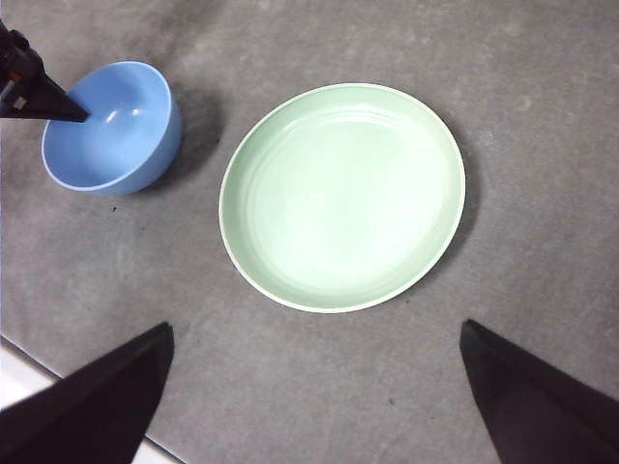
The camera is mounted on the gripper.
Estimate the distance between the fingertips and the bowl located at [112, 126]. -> Around 41.5 centimeters.
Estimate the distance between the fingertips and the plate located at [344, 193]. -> Around 25.4 centimeters.
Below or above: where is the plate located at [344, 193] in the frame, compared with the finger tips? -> Above.
